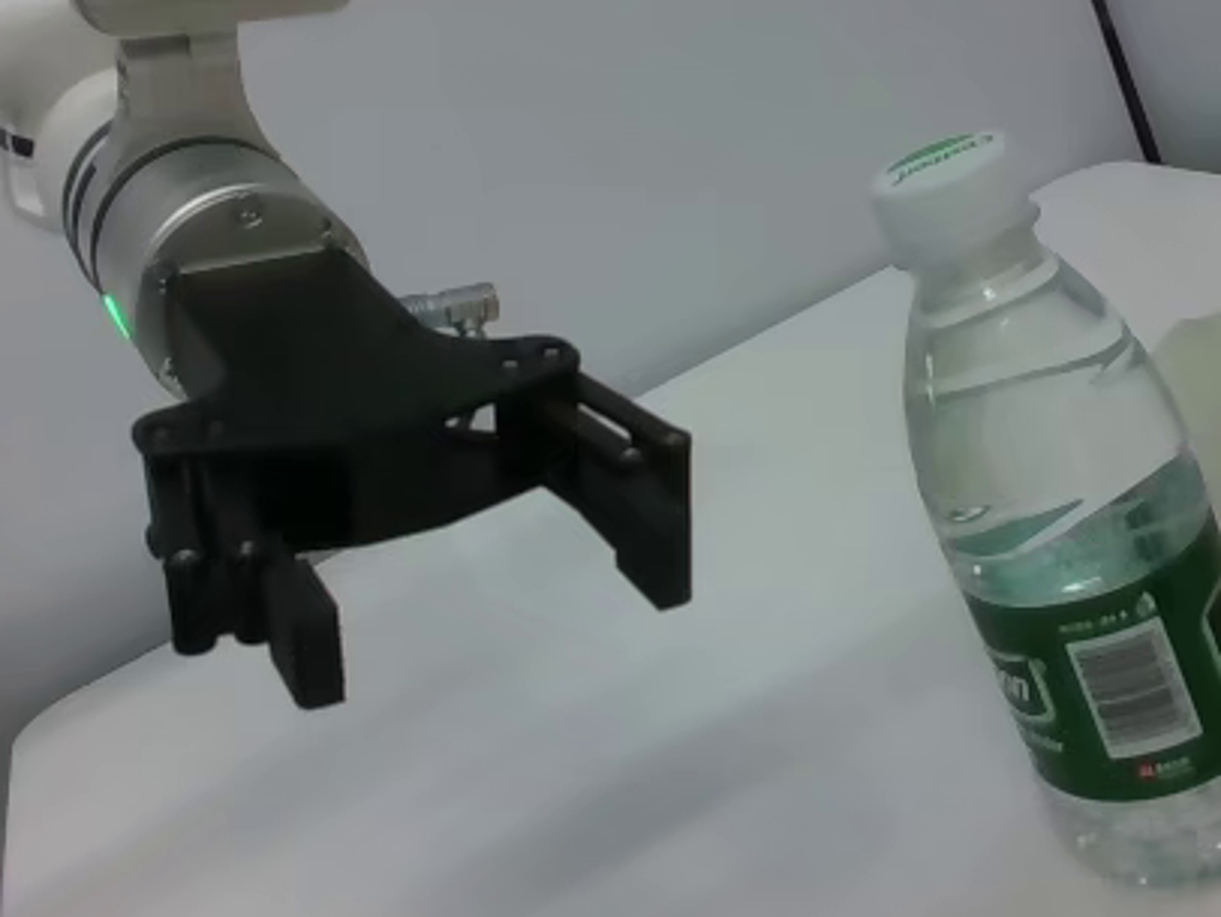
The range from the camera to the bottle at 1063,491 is 387 millimeters.
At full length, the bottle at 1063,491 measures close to 178 millimeters.
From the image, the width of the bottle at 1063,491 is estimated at 57 millimeters.
